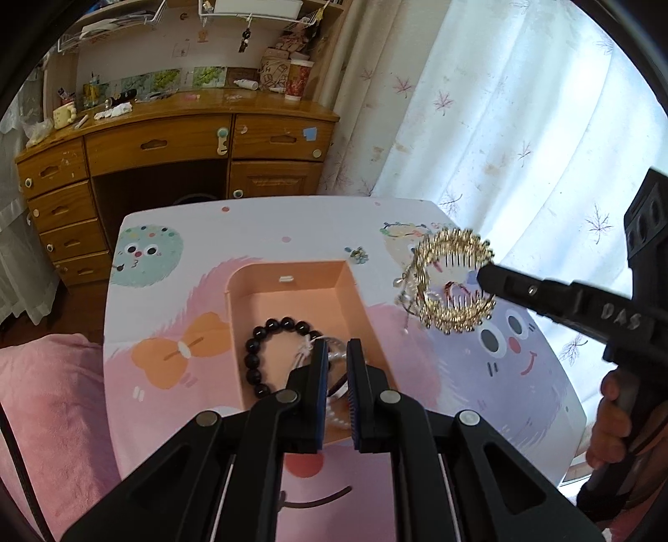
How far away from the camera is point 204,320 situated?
0.791 feet

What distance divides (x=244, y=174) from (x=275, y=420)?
0.852 meters

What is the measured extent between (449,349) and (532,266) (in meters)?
0.281

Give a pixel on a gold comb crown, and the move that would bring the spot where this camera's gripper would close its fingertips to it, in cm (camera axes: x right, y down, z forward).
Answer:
(453,279), offset (20.5, -3.9, 27.2)

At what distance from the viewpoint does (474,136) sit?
1.455 feet

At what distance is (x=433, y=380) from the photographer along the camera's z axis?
10.48 inches

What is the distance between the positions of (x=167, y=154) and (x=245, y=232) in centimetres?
54.6

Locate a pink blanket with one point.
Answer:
(46, 405)

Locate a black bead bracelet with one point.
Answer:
[267,350]

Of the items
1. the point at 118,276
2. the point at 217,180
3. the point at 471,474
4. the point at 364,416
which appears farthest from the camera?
the point at 217,180

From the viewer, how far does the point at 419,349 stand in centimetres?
29.1

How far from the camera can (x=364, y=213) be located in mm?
458

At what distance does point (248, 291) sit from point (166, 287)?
10.1 centimetres

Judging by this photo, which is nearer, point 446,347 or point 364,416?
point 364,416

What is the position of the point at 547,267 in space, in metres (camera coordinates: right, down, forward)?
(0.410, -0.029, 0.363)

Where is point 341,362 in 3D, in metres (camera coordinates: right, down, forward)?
(0.008, 0.071, 0.218)

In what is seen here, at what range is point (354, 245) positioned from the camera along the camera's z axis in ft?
1.271

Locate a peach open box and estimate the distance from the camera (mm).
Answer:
[292,288], 291 mm

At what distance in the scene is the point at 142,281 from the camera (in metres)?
0.243

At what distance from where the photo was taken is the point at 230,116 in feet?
1.942

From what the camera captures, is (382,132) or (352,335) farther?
(382,132)

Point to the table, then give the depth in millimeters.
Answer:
[251, 225], 354 millimeters
